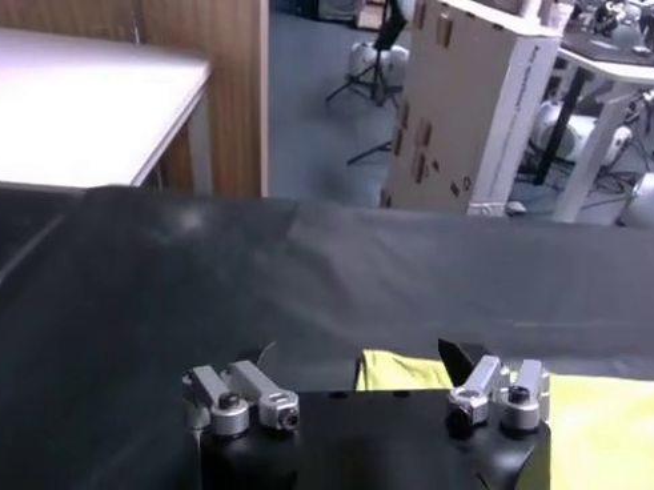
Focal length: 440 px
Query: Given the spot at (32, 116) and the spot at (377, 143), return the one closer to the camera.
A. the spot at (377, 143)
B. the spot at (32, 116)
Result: B. the spot at (32, 116)
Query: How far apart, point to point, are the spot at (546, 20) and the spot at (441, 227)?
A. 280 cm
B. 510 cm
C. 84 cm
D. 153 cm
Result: D. 153 cm
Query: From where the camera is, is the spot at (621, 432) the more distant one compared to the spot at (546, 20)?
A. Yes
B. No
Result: B. No
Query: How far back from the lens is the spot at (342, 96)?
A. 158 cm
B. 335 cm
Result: B. 335 cm
